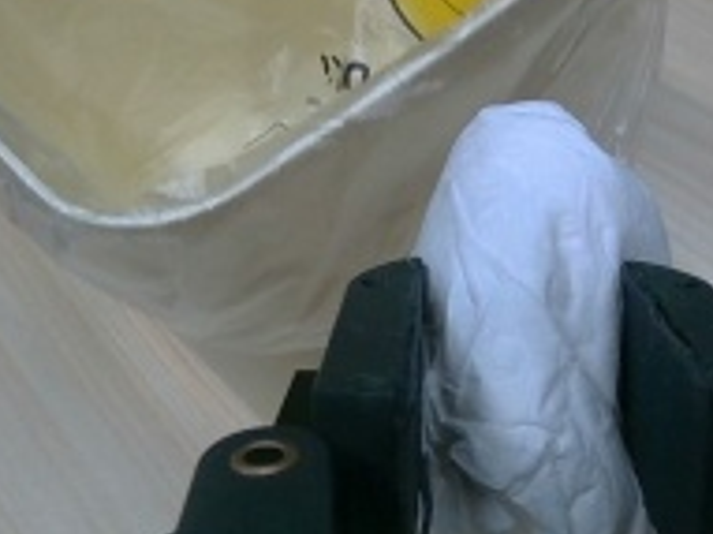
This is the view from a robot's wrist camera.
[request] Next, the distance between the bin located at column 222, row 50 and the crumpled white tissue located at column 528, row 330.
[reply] roughly 24.6cm
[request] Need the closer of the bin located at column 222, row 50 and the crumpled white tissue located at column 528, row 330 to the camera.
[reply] the crumpled white tissue
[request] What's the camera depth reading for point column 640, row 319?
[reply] roughly 9.0cm
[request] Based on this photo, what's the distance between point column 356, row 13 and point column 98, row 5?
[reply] roughly 9.7cm
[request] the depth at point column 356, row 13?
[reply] roughly 31.8cm
